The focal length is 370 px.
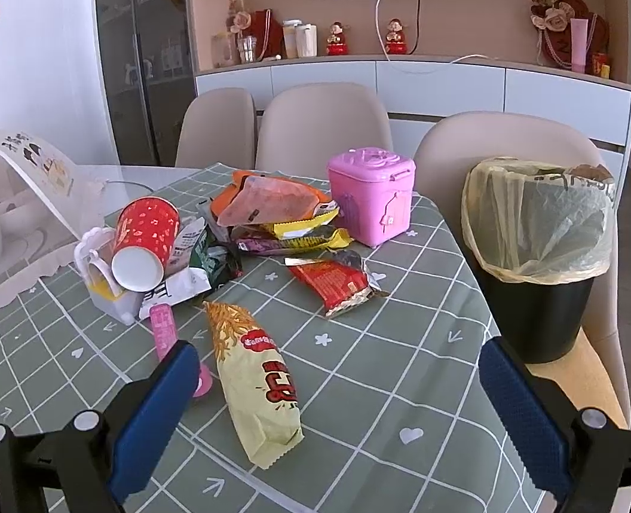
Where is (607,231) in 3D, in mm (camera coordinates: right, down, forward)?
(359, -29, 348)

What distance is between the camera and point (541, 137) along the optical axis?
52.1 cm

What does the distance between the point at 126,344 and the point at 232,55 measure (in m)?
1.50

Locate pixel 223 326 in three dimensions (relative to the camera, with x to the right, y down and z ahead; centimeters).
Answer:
(-7.3, 5.5, 28.1)

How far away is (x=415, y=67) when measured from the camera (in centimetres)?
100.7

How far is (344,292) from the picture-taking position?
0.32m

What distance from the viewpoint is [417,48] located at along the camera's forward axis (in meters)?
1.20

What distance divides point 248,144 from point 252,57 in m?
0.56

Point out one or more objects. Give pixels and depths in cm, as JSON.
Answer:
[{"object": "green checked tablecloth", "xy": [371, 403], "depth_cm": 23.9}, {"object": "red wrapper", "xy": [336, 284], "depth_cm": 32.7}, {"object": "pink tube", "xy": [165, 332], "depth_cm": 28.7}, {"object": "yellow liner", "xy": [539, 248], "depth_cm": 38.6}, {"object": "tipped red paper cup", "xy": [141, 242], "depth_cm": 30.8}, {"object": "yellow chip bag", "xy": [258, 379], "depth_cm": 23.6}]

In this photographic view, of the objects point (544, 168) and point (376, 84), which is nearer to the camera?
point (544, 168)

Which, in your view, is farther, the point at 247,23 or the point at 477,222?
the point at 247,23

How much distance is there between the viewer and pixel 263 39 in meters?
1.43

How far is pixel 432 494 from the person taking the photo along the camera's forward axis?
0.17 m

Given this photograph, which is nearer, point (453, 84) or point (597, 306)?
point (597, 306)

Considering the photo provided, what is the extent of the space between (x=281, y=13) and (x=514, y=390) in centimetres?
171.6

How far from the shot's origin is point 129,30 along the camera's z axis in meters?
1.46

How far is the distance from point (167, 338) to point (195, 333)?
0.04m

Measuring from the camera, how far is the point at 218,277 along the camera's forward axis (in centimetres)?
36.0
